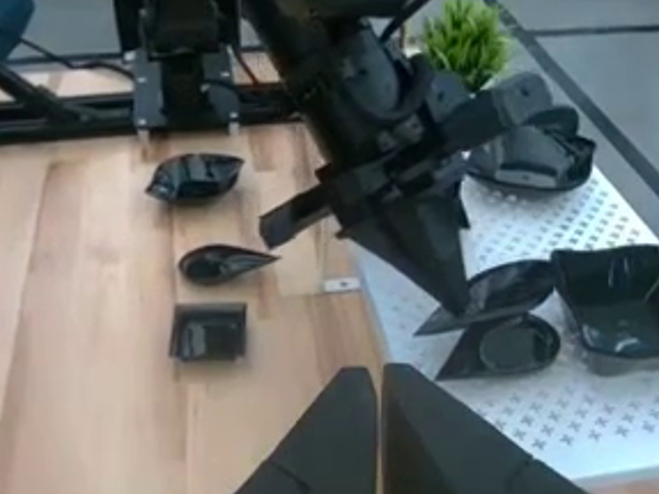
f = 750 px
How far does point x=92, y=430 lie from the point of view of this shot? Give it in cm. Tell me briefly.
Looks like 55.5 centimeters.
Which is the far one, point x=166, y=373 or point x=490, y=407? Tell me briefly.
It's point x=166, y=373.
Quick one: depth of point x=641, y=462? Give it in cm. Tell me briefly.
39.1 centimeters, roughly.
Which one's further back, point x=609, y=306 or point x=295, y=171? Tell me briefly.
Point x=295, y=171, I'd say.
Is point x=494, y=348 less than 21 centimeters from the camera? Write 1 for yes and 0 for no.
0
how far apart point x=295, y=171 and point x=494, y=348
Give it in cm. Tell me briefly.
Just about 44.8 centimeters.
